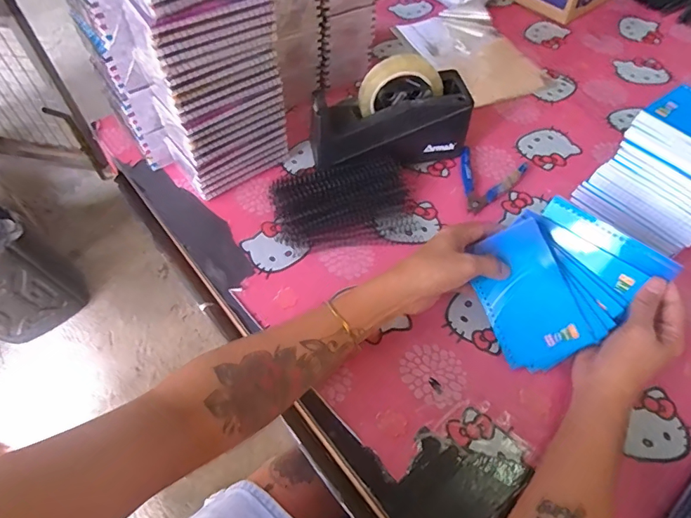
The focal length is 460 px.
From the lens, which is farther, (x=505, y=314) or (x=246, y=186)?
(x=246, y=186)

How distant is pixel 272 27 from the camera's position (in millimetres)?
497

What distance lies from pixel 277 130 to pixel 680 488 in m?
0.57

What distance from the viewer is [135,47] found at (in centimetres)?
51.9

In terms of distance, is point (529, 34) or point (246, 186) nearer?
point (246, 186)

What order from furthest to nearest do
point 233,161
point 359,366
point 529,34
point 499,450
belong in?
point 529,34 > point 233,161 > point 359,366 > point 499,450

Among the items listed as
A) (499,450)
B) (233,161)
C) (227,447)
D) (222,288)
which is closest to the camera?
(227,447)

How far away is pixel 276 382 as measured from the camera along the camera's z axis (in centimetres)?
39.2

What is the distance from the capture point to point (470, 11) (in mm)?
871

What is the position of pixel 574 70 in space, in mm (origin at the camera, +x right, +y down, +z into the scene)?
(382, -314, 793)

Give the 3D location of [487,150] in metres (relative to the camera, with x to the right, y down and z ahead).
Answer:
(0.202, -0.154, 0.672)

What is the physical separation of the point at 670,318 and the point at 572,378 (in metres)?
0.10

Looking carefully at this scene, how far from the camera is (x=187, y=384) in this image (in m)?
0.36

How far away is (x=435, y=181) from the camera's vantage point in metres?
0.63

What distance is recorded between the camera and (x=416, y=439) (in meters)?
0.43

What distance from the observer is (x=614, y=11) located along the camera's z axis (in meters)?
0.89

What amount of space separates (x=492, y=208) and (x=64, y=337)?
145.8cm

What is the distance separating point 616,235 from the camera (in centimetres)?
46.4

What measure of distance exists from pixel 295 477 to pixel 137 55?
0.54 m

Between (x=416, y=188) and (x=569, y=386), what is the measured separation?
12.06 inches

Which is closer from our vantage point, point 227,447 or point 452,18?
point 227,447

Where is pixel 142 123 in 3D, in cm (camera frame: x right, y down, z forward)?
(-25.9, -17.2, 59.3)

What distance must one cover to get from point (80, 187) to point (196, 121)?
1.68 meters
